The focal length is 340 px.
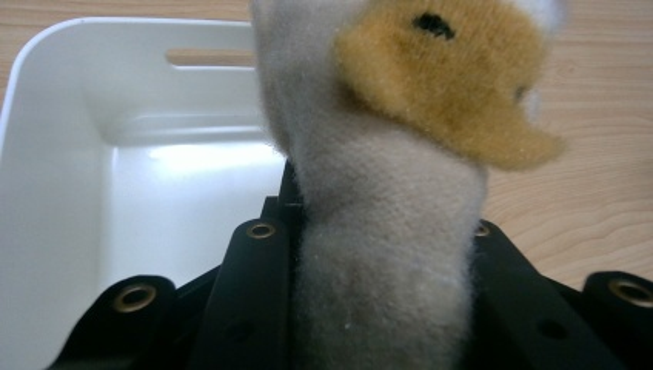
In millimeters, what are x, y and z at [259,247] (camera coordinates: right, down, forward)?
(-15, 14, 74)

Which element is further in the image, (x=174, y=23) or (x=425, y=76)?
(x=174, y=23)

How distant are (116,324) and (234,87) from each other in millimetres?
224

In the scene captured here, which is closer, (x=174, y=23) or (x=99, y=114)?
(x=174, y=23)

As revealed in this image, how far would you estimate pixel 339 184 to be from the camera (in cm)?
6.8

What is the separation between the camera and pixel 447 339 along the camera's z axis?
0.060m

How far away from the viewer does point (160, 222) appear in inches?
9.68

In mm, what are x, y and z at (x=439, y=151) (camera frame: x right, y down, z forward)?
(22, -6, 64)

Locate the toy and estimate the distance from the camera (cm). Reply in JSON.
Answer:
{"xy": [385, 255], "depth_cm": 6.2}

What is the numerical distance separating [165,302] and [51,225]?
0.176m

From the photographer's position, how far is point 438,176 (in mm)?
63

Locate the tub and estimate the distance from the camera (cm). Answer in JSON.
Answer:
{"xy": [154, 191], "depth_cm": 25.1}

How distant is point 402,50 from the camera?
62mm

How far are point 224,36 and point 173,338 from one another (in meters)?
0.187

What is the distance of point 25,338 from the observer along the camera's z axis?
0.162 m

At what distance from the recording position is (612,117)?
1.258 ft

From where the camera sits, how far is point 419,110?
0.063 metres

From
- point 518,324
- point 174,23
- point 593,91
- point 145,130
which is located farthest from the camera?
point 593,91

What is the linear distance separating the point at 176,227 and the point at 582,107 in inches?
17.34
